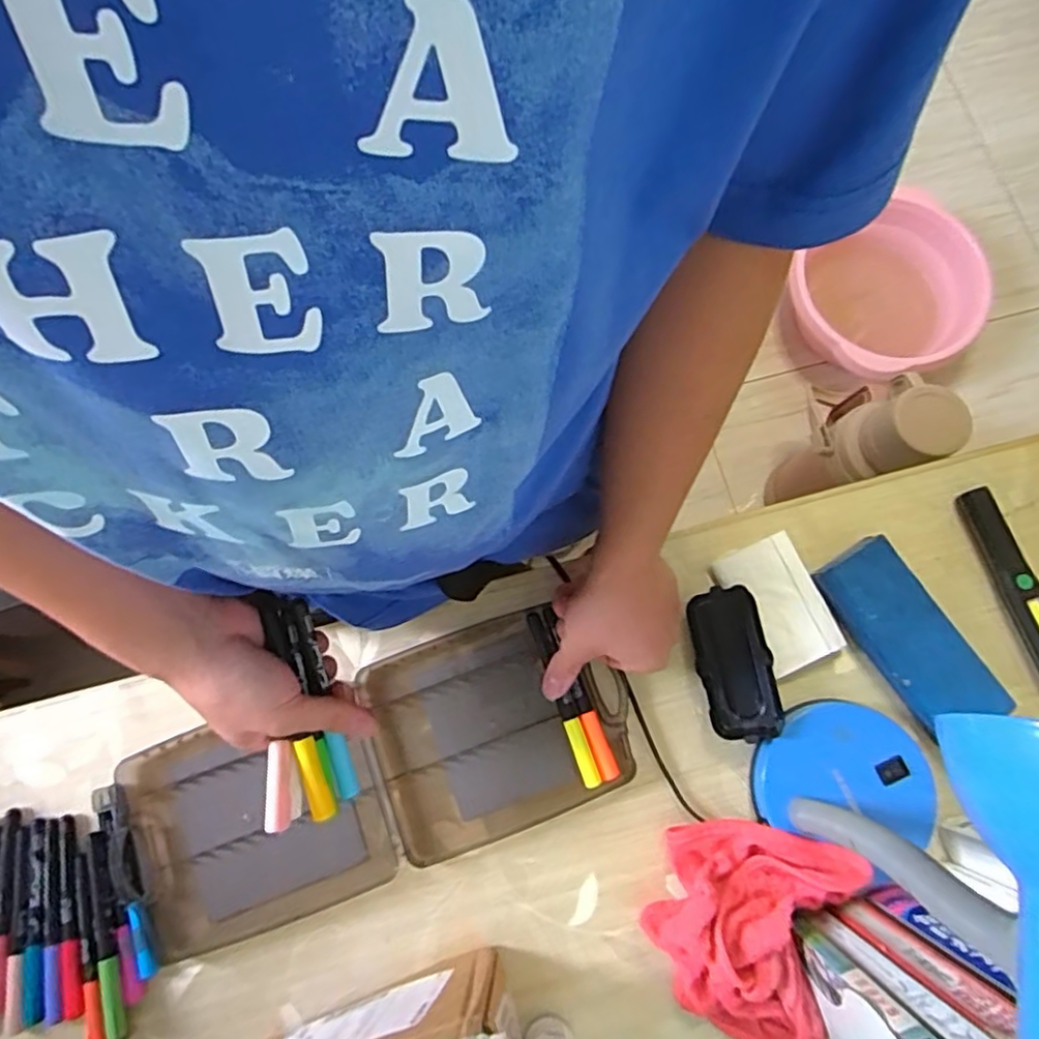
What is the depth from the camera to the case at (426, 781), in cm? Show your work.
Edges: (130, 863), (615, 681)
Actual size across the line of sight ≈ 39.0 cm
Size in pixels = sqrt((615 - 130)^2 + (863 - 681)^2) = 518 px
Focal length ≈ 670 px
Distance = focal length * actual size / size in pixels = 670 * 39.0 / 518 = 50.4 cm
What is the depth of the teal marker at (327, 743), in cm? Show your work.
Edges: (305, 607), (338, 802)
Actual size across the line of sight ≈ 12.3 cm
Size in pixels = sqrt((338 - 305)^2 + (802 - 607)^2) = 198 px
Distance = focal length * actual size / size in pixels = 670 * 12.3 / 198 = 41.6 cm
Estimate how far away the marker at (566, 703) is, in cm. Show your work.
Edges: (530, 612), (595, 789)
Actual size across the line of sight ≈ 14.3 cm
Size in pixels = sqrt((595 - 530)^2 + (789 - 612)^2) = 189 px
Distance = focal length * actual size / size in pixels = 670 * 14.3 / 189 = 50.7 cm
